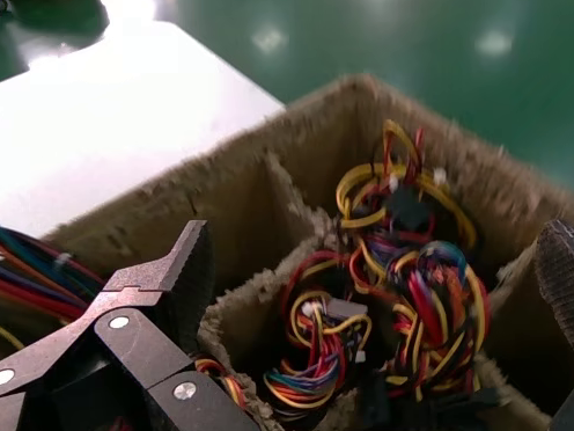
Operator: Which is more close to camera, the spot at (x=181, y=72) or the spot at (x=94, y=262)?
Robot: spot at (x=94, y=262)
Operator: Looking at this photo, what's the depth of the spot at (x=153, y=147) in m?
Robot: 0.760
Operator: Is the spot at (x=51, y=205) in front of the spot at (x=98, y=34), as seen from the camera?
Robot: Yep.
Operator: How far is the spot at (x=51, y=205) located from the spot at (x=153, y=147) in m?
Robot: 0.156
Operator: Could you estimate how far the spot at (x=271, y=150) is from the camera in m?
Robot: 0.339
